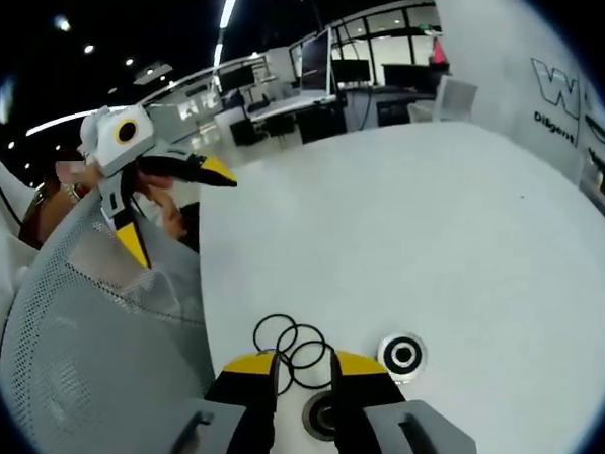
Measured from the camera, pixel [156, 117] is 3871 mm away.
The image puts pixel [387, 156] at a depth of 428 mm.
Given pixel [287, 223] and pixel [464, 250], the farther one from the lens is pixel [287, 223].
